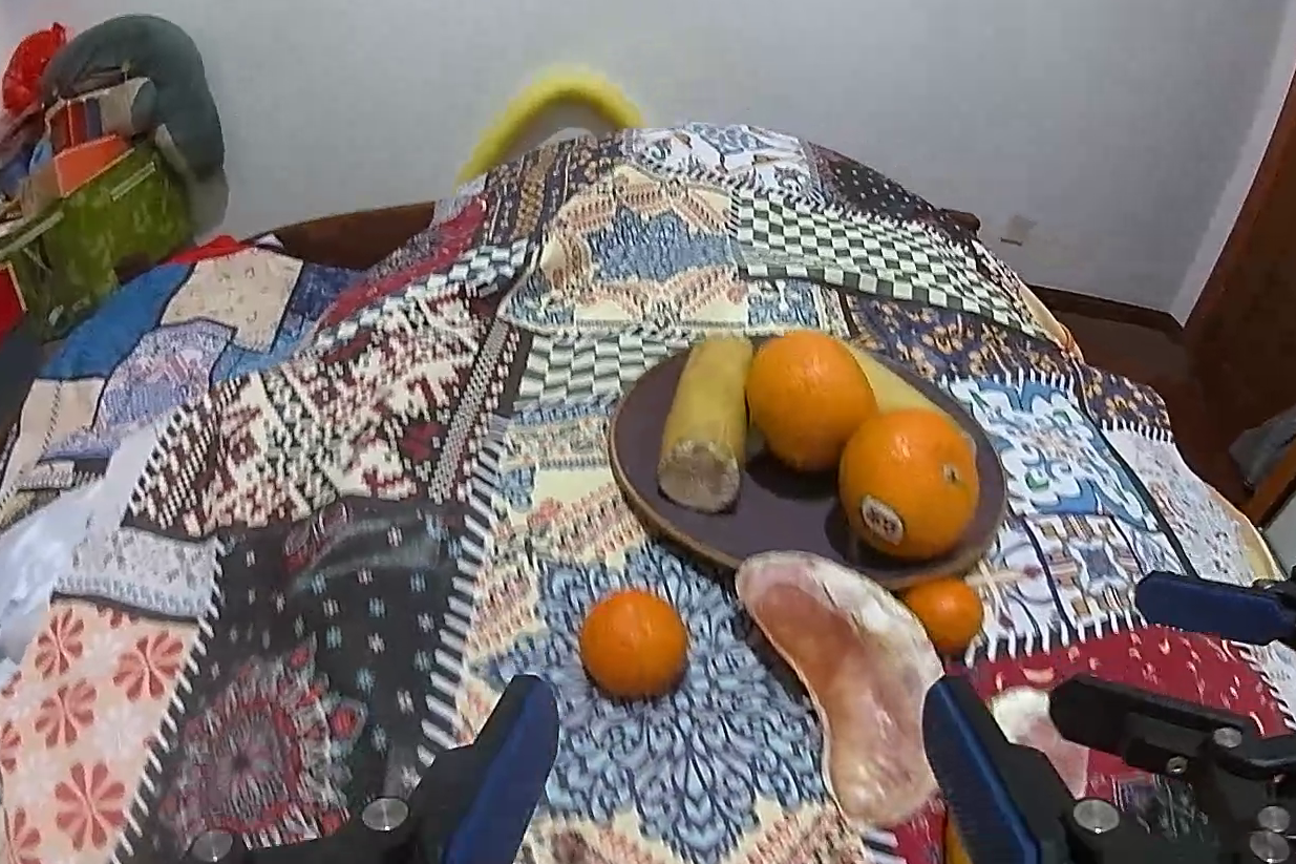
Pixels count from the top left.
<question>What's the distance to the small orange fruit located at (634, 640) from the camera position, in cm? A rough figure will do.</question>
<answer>20 centimetres.</answer>
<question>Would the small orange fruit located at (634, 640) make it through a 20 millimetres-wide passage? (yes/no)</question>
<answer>No.</answer>
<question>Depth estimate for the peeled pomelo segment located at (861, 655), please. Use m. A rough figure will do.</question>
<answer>0.21 metres.</answer>
